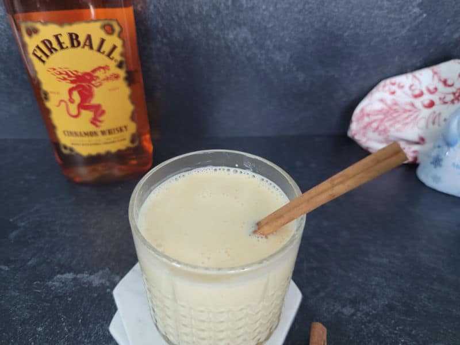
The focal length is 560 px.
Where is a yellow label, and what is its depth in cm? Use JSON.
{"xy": [83, 84], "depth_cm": 36.0}
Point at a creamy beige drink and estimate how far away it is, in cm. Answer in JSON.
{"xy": [213, 217], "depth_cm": 29.2}
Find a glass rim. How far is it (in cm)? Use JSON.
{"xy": [206, 268], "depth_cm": 25.0}
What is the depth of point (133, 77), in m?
0.379
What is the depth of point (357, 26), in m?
0.403
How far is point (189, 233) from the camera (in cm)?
28.2
